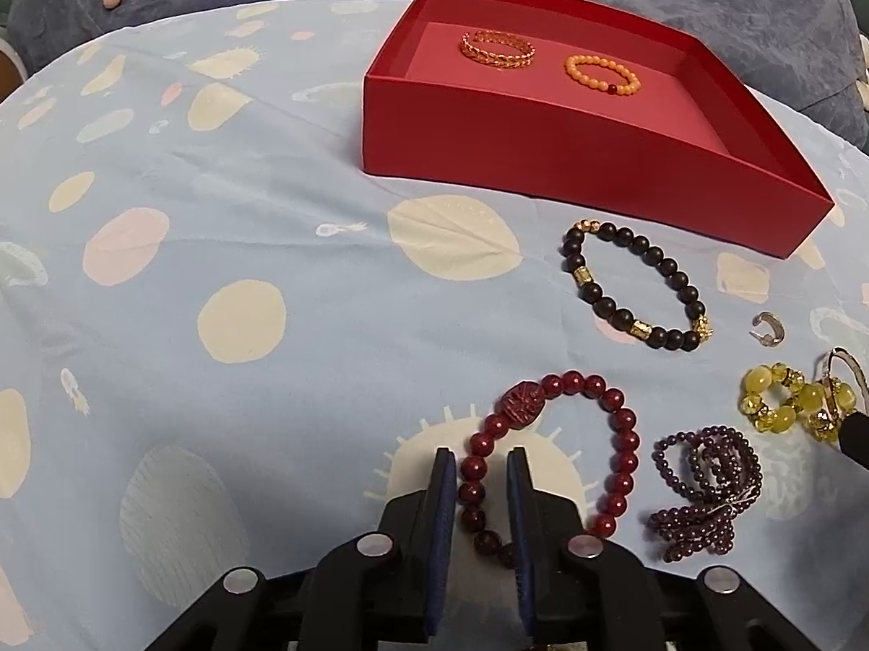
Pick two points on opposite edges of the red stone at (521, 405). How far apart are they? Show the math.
Real span ≈ 1.5 cm
Endpoints: (504, 416), (544, 391)
Span in pixels = √((544 − 504)² + (416 − 391)²) = 47 px
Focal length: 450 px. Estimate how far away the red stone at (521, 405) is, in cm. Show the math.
Distance = focal length × real span / span in pixels = 450 × 1.5 / 47 = 14.4 cm
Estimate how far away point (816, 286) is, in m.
0.209
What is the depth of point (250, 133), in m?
0.184
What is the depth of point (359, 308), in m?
0.147
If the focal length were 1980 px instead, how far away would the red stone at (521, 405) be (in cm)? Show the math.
Distance = focal length × real span / span in pixels = 1980 × 1.5 / 47 = 63.2 cm
